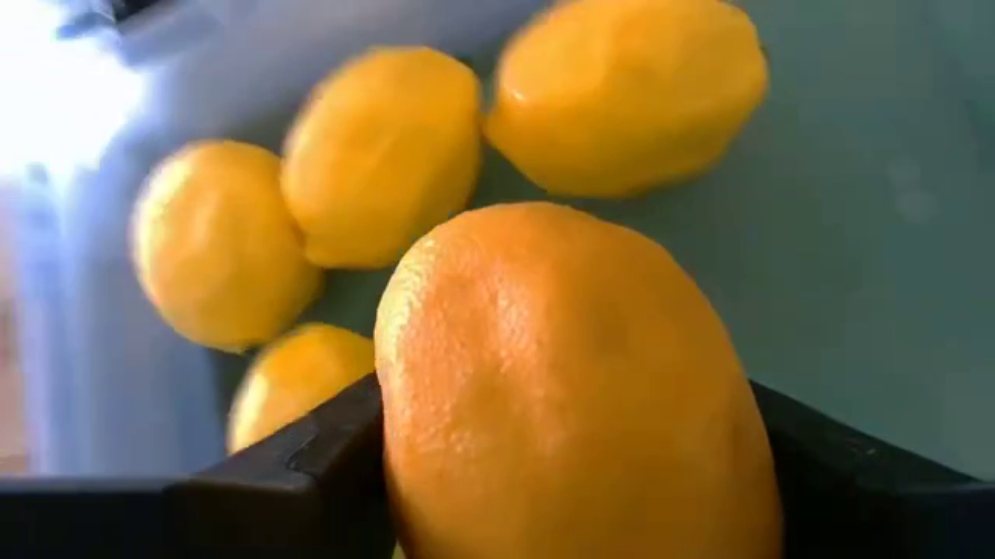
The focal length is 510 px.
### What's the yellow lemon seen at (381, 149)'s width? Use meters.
0.055

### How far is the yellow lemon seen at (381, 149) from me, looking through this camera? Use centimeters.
13.5

